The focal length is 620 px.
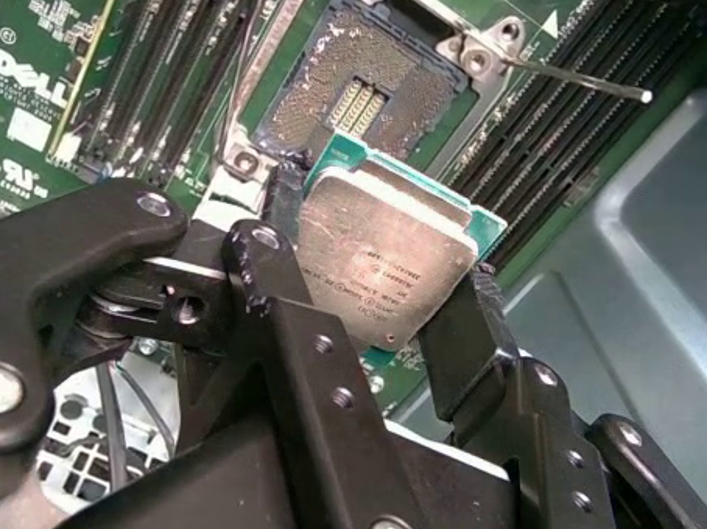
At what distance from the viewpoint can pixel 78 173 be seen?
8.84 inches

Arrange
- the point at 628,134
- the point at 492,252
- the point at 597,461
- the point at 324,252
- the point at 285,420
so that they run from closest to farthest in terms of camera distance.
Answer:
the point at 285,420 → the point at 597,461 → the point at 324,252 → the point at 628,134 → the point at 492,252

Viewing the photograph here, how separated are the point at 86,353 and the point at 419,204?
0.08 metres

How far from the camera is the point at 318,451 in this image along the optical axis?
0.225ft

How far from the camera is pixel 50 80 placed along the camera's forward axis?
0.21 metres

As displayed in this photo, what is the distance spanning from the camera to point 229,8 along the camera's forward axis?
195mm

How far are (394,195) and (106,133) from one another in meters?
0.12

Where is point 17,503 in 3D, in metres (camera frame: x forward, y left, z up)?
(0.060, 0.034, -0.024)

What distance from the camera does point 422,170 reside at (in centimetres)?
22.3

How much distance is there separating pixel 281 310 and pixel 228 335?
2.5cm

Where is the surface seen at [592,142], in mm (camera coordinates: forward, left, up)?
(218, -83, 43)

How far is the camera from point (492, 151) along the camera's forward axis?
0.22 m

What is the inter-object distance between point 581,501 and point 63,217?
86mm

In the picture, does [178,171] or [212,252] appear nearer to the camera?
[212,252]

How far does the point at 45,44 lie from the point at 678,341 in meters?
0.21

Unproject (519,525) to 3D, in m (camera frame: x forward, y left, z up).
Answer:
(0.084, -0.023, -0.036)

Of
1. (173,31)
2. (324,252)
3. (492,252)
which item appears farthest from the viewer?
(492,252)

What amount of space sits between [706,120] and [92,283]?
201mm

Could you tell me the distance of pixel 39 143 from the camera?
21.8 centimetres

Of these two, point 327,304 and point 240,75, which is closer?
point 327,304

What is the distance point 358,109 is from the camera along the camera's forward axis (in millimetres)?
210

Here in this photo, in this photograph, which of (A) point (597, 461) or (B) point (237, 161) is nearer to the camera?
(A) point (597, 461)

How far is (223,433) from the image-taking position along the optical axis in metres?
0.08
